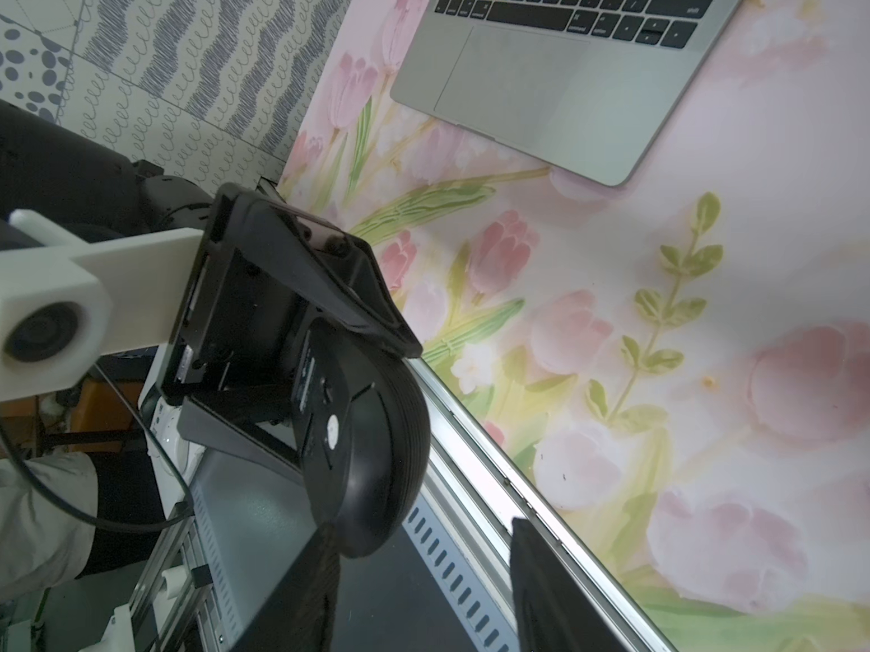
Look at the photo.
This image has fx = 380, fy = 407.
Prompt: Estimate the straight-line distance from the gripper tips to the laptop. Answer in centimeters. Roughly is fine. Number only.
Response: 35

